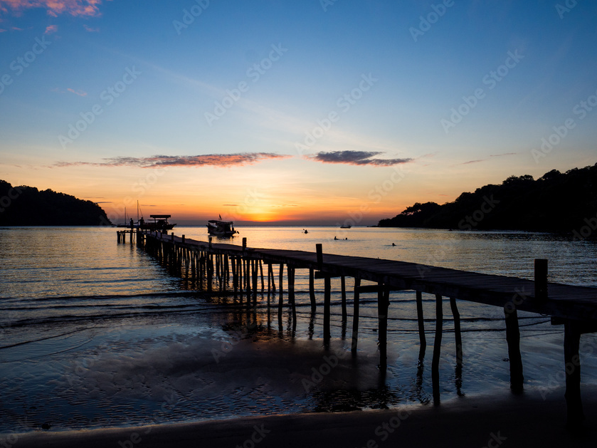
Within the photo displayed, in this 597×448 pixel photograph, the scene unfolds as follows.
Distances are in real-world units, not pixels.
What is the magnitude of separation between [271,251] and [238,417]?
33.8 ft

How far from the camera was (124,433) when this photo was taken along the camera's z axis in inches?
210

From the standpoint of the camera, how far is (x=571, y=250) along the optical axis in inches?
1918

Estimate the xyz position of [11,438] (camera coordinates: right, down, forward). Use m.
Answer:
(-3.79, 2.82, 5.23)

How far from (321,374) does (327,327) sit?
2940 mm

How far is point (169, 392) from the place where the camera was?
7235mm

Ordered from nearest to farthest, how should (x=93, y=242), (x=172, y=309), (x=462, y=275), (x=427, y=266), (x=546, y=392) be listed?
(x=546, y=392) < (x=462, y=275) < (x=427, y=266) < (x=172, y=309) < (x=93, y=242)

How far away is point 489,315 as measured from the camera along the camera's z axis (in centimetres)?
1531

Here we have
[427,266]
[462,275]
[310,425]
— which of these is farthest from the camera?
[427,266]

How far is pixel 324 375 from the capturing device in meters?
8.22

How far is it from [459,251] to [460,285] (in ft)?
159

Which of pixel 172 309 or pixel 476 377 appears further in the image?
pixel 172 309

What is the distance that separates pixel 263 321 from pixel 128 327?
4438 millimetres

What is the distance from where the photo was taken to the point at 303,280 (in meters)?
26.6

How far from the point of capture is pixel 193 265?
92.0 feet

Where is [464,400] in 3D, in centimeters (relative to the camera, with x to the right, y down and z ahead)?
(274, 293, 681)

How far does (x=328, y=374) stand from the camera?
825 centimetres

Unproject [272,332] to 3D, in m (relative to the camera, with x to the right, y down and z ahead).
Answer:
(-0.79, 3.31, 12.39)

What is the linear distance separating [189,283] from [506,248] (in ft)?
143

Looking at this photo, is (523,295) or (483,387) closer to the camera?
(523,295)

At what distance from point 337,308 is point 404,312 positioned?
267 centimetres

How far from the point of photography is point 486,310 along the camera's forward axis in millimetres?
16320

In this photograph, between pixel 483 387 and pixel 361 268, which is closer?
pixel 483 387
